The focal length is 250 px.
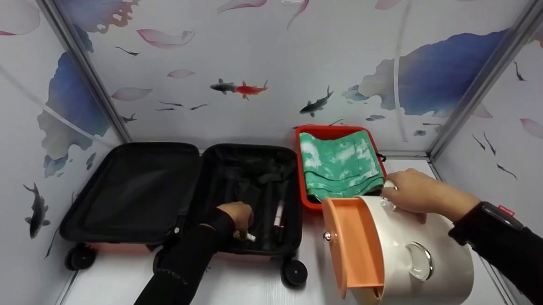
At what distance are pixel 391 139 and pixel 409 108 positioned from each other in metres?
0.146

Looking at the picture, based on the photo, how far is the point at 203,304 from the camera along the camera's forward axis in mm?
610

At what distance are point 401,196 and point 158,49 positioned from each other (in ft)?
2.413

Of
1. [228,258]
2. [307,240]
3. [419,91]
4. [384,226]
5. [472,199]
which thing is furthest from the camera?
[419,91]

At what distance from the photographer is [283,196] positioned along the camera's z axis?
824 millimetres

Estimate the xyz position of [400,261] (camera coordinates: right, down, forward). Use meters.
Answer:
(0.235, 0.199, 0.471)

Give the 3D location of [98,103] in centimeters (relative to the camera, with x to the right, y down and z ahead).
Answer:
(-57.6, -16.3, 79.3)

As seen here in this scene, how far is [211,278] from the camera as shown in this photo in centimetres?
65.1

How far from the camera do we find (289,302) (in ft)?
2.075

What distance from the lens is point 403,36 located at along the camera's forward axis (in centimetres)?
69.6

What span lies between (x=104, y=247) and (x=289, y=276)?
54.4cm

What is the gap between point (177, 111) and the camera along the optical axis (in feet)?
2.915

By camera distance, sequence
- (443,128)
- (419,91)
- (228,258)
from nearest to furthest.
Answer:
(228,258) → (419,91) → (443,128)

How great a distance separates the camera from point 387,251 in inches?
18.71

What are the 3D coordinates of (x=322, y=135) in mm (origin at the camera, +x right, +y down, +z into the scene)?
(183, -63, 920)

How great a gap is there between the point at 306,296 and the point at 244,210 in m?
0.269

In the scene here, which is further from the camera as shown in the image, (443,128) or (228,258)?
(443,128)

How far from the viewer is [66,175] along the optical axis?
694 millimetres

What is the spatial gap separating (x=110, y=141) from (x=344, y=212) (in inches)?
32.06

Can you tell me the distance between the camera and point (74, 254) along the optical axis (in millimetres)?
644

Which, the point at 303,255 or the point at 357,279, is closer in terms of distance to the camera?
the point at 357,279

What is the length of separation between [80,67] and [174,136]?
1.233 ft
